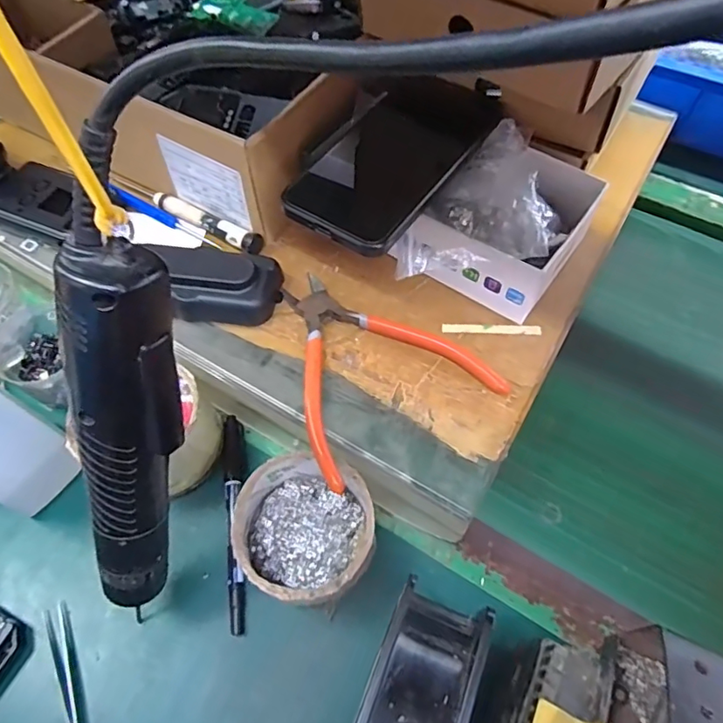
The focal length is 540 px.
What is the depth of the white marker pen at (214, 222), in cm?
40.3
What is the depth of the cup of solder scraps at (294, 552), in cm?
32.0
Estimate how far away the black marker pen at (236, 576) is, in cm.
35.3
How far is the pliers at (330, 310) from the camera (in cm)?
34.6
